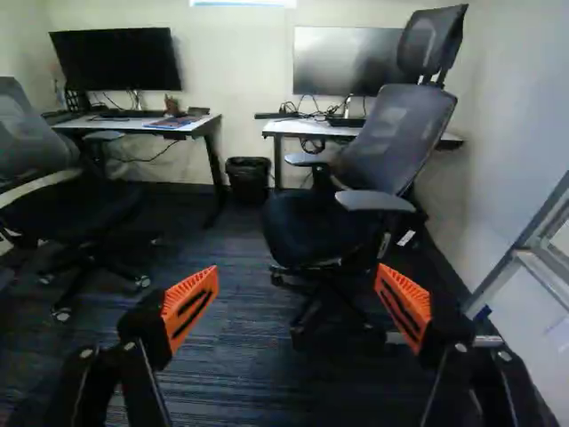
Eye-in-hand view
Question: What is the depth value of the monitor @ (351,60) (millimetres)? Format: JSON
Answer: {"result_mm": 1386}

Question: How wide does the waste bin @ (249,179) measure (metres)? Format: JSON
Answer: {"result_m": 0.336}

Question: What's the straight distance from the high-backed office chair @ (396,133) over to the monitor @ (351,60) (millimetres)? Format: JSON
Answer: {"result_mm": 959}

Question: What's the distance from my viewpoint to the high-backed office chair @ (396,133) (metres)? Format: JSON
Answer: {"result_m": 0.775}

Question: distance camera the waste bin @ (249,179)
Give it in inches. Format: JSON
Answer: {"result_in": 71.1}

